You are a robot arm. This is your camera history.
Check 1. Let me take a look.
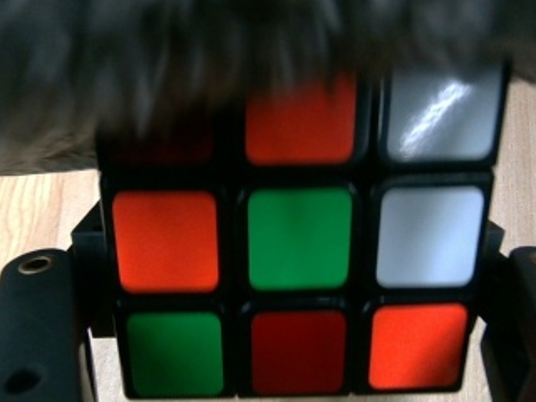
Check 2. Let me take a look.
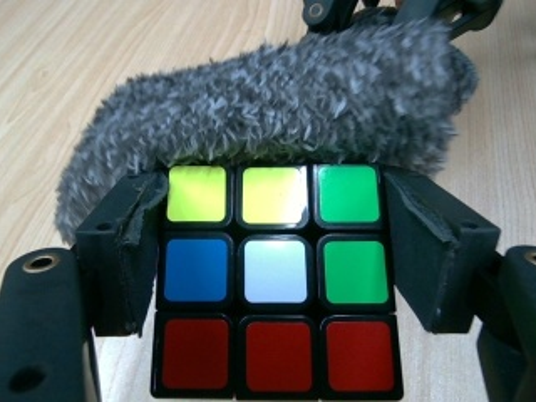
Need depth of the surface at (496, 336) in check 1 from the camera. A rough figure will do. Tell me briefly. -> Approximately 7 centimetres.
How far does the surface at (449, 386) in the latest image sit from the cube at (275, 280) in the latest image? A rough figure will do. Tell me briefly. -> Straight line: 12 centimetres.
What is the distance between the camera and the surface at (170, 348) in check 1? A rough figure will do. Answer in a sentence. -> The camera is 7 centimetres from the surface at (170, 348) in check 1.
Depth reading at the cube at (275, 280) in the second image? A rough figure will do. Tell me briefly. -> Close to 9 centimetres.
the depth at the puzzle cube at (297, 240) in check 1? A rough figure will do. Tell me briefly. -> Roughly 7 centimetres.
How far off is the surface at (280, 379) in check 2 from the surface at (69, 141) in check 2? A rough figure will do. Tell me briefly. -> Approximately 27 centimetres.
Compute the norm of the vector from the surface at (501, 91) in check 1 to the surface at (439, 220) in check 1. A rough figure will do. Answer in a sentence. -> I get 2 centimetres.
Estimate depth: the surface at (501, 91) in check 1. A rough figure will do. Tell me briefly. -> Depth: 6 centimetres.
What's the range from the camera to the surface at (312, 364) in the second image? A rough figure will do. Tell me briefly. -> Around 8 centimetres.
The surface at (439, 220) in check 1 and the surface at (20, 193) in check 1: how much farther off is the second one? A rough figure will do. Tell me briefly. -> by 10 centimetres
